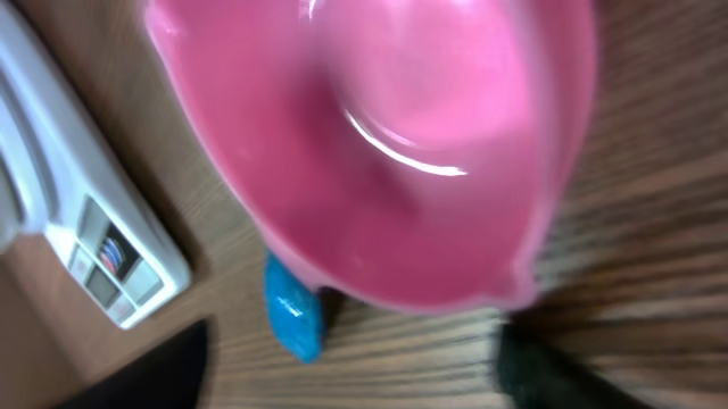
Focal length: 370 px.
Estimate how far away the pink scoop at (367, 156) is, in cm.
7.9
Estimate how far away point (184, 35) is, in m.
0.079
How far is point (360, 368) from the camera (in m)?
0.142
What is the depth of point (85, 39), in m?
0.165
